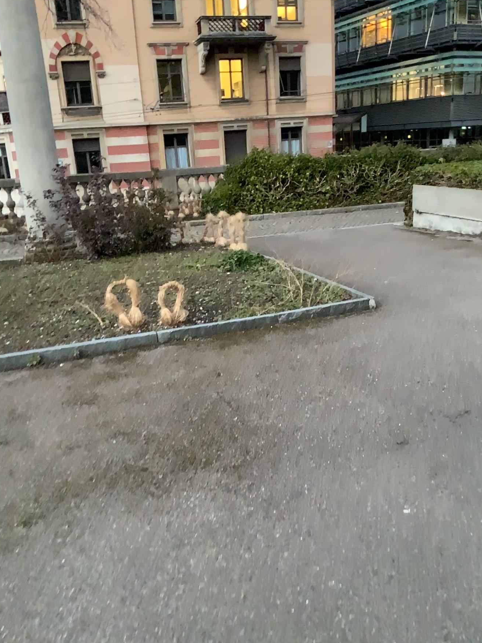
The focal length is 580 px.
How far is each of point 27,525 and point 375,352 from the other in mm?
2348

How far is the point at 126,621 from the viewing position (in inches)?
73.4

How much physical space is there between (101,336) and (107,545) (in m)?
2.32

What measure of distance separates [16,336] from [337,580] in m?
3.33

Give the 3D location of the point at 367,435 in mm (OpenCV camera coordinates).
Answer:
(615, 554, 2829)

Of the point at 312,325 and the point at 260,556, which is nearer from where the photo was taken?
the point at 260,556

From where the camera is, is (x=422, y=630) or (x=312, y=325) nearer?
(x=422, y=630)

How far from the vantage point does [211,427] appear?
304 centimetres

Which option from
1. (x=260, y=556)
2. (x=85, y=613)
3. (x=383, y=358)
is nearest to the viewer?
(x=85, y=613)

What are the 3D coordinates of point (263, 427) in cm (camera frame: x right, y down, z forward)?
(12, 54, 300)

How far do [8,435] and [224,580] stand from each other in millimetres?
1650

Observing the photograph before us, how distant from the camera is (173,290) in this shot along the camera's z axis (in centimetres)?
458

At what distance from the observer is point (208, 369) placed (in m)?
3.77

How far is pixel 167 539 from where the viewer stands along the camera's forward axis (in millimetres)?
2218

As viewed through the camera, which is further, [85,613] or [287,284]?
[287,284]

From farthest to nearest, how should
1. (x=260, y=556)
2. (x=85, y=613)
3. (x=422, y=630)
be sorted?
(x=260, y=556) → (x=85, y=613) → (x=422, y=630)

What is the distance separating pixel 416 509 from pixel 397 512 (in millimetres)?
78

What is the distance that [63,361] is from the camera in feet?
13.3

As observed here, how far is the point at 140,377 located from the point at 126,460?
987 millimetres

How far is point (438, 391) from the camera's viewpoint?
3.21 meters

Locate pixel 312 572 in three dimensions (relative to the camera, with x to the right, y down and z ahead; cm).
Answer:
(25, 86, 200)

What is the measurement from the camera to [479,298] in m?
4.70

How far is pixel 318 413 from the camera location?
10.1 feet
